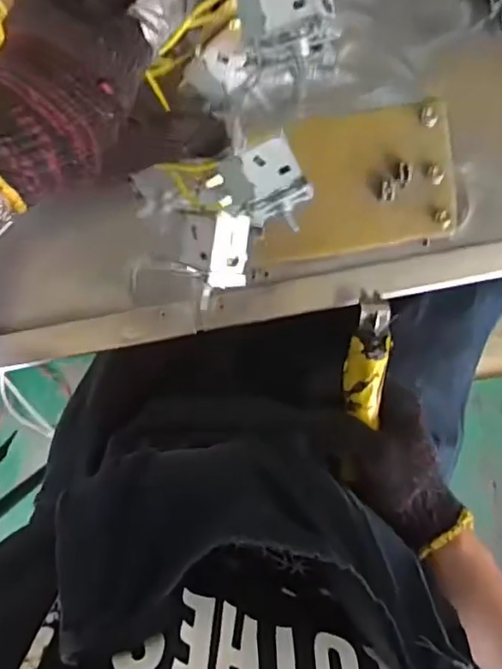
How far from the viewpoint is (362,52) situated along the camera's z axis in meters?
0.428

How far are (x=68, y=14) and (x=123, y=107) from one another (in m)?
0.058

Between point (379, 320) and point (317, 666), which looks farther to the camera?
point (379, 320)

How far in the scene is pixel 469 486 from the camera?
1212 millimetres

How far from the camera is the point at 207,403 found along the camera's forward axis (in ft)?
1.764

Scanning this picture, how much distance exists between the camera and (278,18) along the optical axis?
29.4cm

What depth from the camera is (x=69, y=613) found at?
251 millimetres

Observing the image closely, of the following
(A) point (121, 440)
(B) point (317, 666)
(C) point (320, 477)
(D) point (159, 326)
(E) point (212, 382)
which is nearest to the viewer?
(B) point (317, 666)

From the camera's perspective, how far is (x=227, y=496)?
1.114ft

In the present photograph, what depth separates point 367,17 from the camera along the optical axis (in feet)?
1.395

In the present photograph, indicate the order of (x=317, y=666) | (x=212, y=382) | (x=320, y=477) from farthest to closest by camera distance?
(x=212, y=382) → (x=320, y=477) → (x=317, y=666)

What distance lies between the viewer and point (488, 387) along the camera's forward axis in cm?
116.7

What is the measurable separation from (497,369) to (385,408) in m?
0.876

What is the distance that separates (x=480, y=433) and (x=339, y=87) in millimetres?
946

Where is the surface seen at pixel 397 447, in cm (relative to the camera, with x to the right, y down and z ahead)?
(10.3, 8.0, 41.6)

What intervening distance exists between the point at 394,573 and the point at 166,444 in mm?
213

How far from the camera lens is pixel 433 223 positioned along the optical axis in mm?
437

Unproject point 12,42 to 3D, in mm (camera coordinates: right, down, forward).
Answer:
(-133, -164, 337)

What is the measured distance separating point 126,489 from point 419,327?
1.055 ft

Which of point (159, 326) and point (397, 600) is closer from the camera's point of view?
point (397, 600)

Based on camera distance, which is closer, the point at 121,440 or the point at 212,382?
the point at 121,440

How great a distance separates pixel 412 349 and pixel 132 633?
38.1 cm

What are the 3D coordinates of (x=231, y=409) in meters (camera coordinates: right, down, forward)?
(-0.017, 0.065, 0.524)
